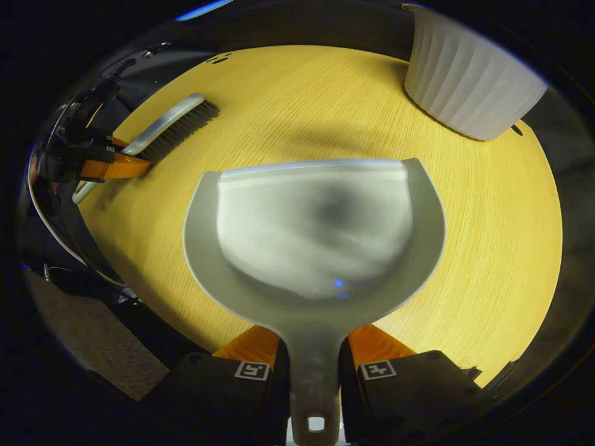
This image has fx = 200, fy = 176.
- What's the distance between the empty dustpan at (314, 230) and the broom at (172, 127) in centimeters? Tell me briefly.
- That's roughly 24.5 cm.
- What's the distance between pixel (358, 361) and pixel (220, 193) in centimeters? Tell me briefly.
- That's roughly 18.3 cm.
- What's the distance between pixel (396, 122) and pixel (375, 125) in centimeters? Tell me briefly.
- That's roughly 3.3 cm.
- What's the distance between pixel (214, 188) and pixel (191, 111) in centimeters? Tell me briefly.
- That's roughly 15.7 cm.
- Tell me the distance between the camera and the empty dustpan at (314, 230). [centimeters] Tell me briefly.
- About 16.2 cm.
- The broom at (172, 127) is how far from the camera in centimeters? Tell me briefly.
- Around 20.1 cm.
